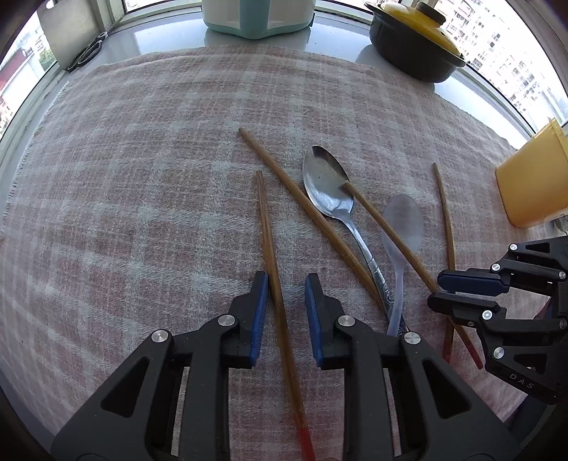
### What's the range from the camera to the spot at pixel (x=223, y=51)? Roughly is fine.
8 inches

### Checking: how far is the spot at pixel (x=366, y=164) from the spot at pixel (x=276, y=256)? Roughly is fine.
4 inches

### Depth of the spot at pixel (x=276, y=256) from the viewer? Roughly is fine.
5 inches

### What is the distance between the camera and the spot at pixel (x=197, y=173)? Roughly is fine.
6 inches

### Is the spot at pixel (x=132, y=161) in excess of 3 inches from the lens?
yes

